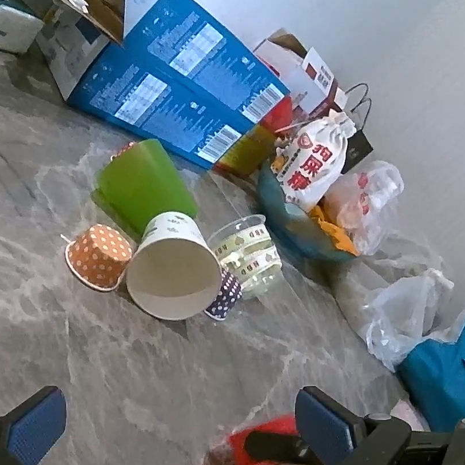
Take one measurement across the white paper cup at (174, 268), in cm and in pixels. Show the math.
Real size ≈ 6.9 cm
Edge pixels: (137, 250), (219, 289)
Apparent size = sqrt((219 - 137)^2 + (289 - 250)^2) = 91 px
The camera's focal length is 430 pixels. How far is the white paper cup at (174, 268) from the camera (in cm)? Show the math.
Depth = focal length * real size / apparent size = 430 * 6.9 / 91 = 32.6 cm
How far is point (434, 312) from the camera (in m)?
0.784
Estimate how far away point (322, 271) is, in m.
0.809
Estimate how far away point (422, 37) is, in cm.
92.0
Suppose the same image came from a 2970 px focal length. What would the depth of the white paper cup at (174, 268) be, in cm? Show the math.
Depth = focal length * real size / apparent size = 2970 * 6.9 / 91 = 225.2 cm
